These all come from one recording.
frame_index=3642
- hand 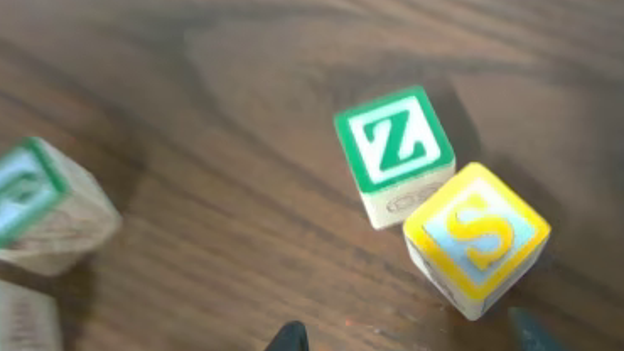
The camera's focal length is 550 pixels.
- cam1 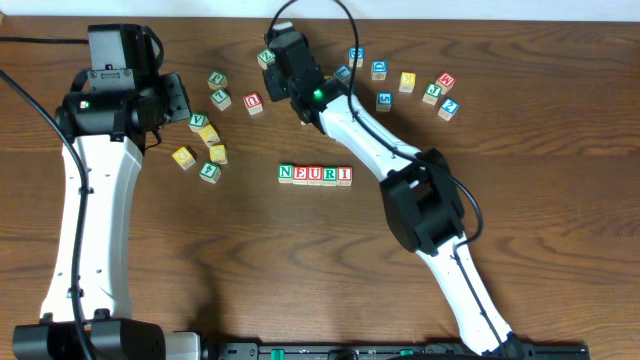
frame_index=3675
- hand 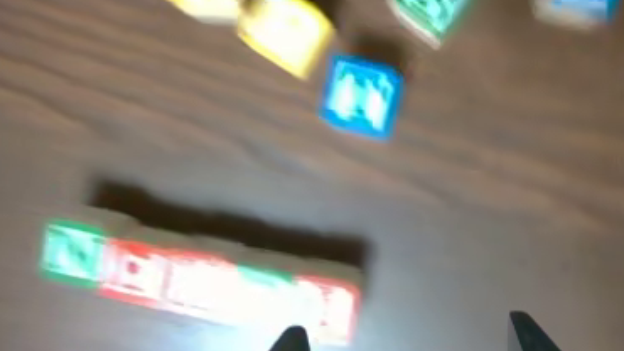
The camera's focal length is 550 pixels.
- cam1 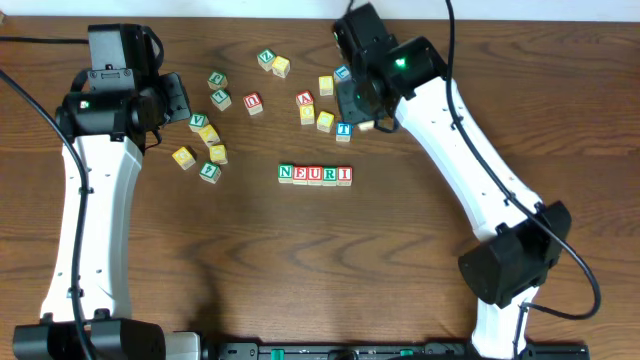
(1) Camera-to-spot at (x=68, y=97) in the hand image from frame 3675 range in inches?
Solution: Around 11.9 inches.
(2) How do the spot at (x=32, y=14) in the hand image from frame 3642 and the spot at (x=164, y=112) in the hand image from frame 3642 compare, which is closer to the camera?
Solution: The spot at (x=164, y=112) in the hand image from frame 3642 is in front.
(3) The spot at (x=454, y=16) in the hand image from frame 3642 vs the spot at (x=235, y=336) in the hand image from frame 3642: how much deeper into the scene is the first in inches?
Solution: Something like 1.3 inches.
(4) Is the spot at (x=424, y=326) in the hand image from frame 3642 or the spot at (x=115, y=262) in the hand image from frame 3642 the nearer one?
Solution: The spot at (x=424, y=326) in the hand image from frame 3642, by the look of it.
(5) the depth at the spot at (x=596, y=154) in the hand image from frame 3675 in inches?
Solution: 10.4 inches, roughly.
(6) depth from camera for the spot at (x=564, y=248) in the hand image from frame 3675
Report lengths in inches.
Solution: About 10.7 inches.
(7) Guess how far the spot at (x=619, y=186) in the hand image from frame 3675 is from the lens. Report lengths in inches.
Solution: That's 10.4 inches.
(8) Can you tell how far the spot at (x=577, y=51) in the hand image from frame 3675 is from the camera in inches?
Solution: 10.2 inches.
